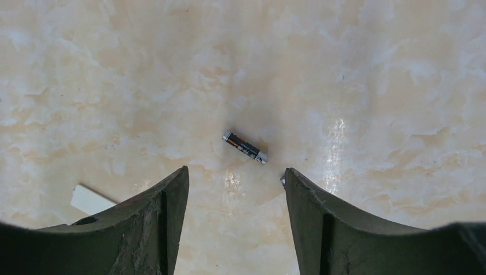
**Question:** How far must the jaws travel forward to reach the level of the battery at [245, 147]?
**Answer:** 5.0 centimeters

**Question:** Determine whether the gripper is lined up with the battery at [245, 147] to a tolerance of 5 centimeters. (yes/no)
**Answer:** yes

